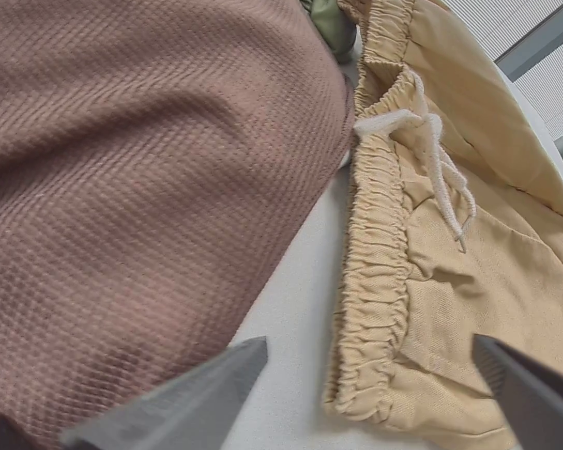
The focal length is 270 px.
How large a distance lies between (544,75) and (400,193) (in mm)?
1662

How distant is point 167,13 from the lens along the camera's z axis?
7.5 cm

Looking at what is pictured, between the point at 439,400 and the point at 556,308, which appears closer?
the point at 439,400

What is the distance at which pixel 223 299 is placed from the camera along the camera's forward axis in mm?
77

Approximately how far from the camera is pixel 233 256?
3.21 inches

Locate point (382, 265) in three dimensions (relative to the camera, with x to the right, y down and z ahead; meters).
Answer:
(0.042, 0.018, 0.108)

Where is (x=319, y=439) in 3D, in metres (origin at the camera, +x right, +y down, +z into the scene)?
(0.008, 0.078, 0.082)

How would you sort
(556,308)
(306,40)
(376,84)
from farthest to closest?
(556,308)
(376,84)
(306,40)

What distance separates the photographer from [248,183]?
3.39 inches

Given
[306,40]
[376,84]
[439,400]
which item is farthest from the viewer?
[376,84]

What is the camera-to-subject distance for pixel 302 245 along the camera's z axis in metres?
0.114

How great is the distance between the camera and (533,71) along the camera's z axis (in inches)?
32.89

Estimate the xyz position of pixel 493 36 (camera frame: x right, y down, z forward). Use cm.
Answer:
(98.1, -95.1, 83.9)

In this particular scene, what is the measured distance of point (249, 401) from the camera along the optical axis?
0.271 ft

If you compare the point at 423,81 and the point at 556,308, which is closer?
the point at 423,81

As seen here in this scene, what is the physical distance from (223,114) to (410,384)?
0.122 meters

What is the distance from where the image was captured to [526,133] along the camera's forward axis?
0.141 metres

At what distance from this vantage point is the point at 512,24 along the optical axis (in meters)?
0.745

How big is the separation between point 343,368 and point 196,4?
13.9 centimetres

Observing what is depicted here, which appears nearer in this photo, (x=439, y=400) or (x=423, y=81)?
(x=439, y=400)

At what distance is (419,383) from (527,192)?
0.254 m

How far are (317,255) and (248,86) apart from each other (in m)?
0.073

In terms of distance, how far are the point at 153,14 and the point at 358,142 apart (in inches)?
4.23
